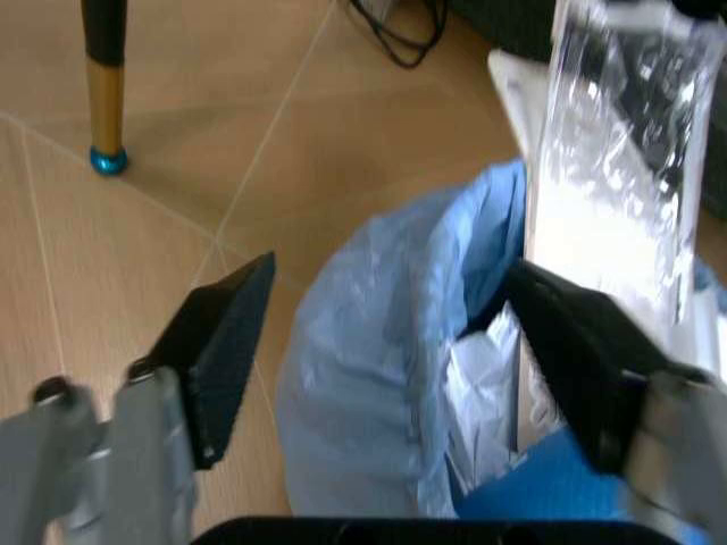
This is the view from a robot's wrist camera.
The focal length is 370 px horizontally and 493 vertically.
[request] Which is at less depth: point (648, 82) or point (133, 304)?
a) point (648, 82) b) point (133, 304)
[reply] a) point (648, 82)
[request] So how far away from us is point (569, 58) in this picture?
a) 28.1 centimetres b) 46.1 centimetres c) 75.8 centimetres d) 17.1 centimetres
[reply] d) 17.1 centimetres
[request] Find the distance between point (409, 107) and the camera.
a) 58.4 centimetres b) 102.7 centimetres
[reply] a) 58.4 centimetres
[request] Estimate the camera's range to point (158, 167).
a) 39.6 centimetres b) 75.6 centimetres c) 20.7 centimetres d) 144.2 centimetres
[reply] a) 39.6 centimetres
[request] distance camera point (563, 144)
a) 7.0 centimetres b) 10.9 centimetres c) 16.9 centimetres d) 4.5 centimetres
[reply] c) 16.9 centimetres
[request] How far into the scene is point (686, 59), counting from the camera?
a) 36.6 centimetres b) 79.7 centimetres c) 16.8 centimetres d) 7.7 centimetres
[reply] c) 16.8 centimetres
